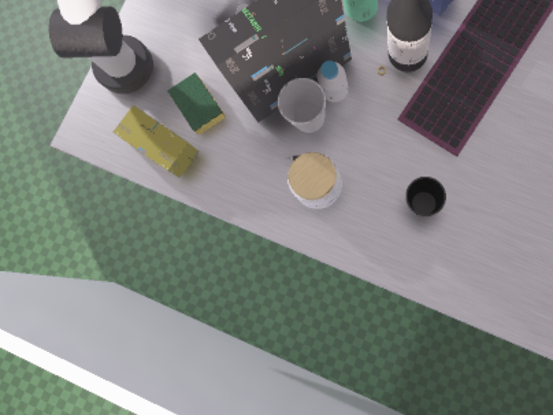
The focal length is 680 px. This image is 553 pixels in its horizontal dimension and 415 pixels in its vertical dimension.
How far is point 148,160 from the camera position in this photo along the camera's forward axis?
132.3 cm

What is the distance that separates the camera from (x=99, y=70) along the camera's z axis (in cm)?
133.0

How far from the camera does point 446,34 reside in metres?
1.259

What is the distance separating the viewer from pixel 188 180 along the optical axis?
1304mm

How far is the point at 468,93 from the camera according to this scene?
1222mm

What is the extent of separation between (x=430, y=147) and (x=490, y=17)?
0.906 feet

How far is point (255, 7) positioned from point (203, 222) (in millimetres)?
1018

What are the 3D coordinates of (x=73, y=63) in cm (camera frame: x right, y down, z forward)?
(-61.0, -43.5, 208.5)

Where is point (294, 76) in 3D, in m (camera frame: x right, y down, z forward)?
(0.032, -0.233, 1.195)

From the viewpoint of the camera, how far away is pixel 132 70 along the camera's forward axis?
1319 mm

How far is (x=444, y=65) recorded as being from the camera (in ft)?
4.051

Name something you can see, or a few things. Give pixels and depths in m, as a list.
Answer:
- box (281, 39): 1.032 m
- jar (315, 180): 1.163 m
- cup (303, 104): 1.283 m

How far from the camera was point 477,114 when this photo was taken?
1.214 metres
